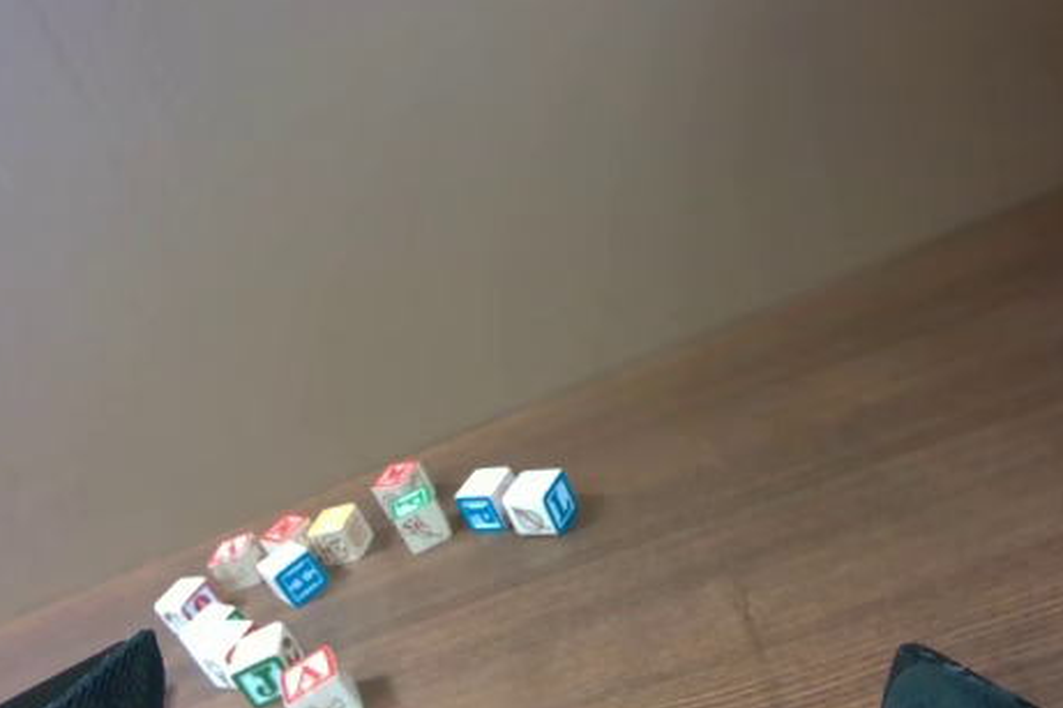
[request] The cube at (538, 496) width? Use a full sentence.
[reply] The width of the cube at (538, 496) is 4.3 cm.
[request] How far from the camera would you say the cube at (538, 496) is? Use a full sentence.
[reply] The camera sees the cube at (538, 496) at a depth of 44.4 cm.
